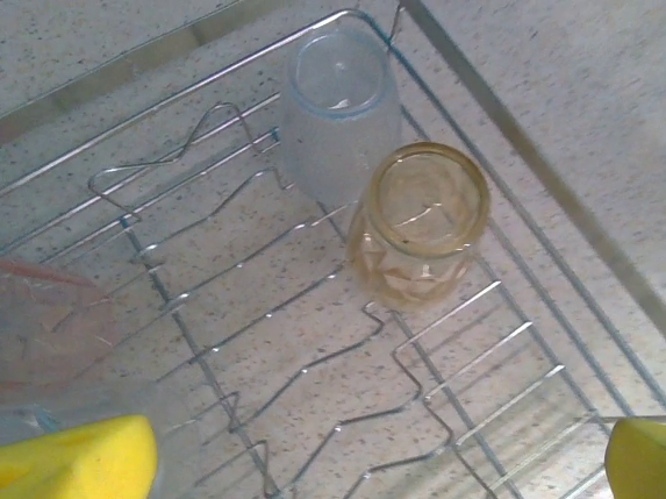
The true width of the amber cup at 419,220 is 0.058 m.
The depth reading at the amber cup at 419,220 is 0.199 m.
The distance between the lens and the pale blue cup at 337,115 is 0.205 m.
